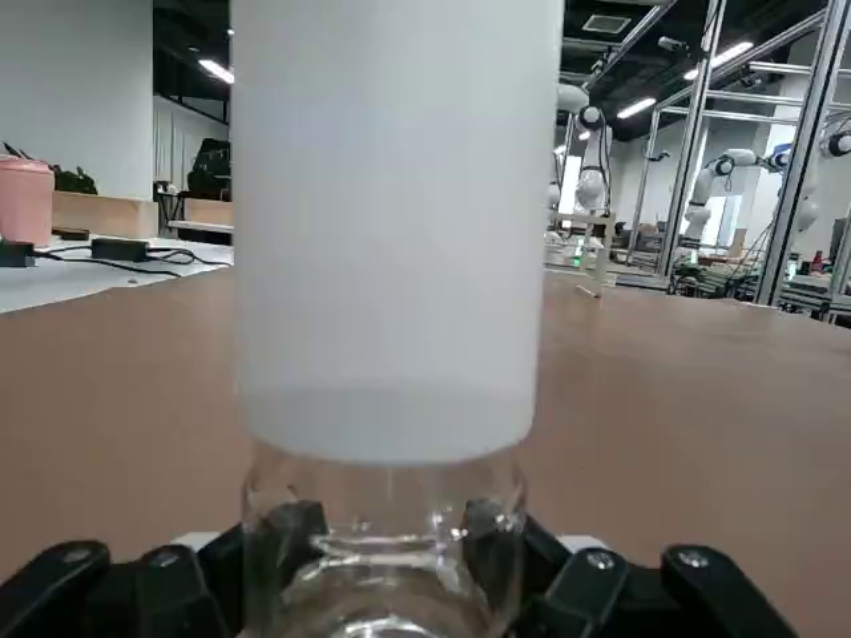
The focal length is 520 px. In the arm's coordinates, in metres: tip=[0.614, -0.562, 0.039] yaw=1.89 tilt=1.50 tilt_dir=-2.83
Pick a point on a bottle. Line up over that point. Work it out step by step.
Bottle: at (387, 560)
Going straight down, the gripper lands at: (388, 615)
Error right in the image ~ 0.000 m
Error up in the image ~ -0.062 m (as if seen from straight overhead; perspective puts the point's pixel above the landing spot)
Image right, in the arm's axes = (cos(yaw), sin(yaw)) = (cos(1.89), sin(1.89)) = (-0.314, 0.949)
Image up, in the arm's axes = (-sin(yaw), cos(yaw)) = (-0.949, -0.314)
Move = error right * image right + error up * image up = 0.000 * (-0.314, 0.949) + (-0.062) * (-0.949, -0.314) = (0.059, 0.019) m
Target = tip + move = (0.614, -0.562) + (0.059, 0.019) = (0.673, -0.543) m
Distance to move = sqrt(0.059**2 + 0.019**2) = 0.062 m
Lined up already (within 0.02 m)? 0.062 >= 0.02, so no
